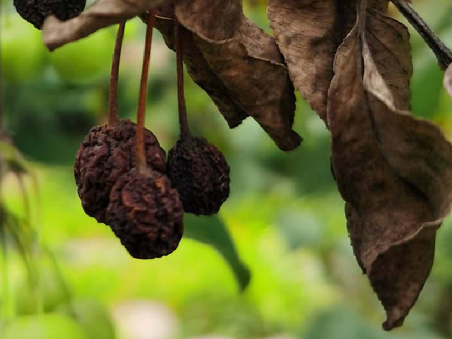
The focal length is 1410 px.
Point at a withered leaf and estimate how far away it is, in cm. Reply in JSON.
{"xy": [387, 164], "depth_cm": 18.1}
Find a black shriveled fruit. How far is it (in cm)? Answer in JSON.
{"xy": [110, 162], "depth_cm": 18.4}
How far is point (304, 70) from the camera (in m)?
0.188
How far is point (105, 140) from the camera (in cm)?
18.7
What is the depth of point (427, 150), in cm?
17.7
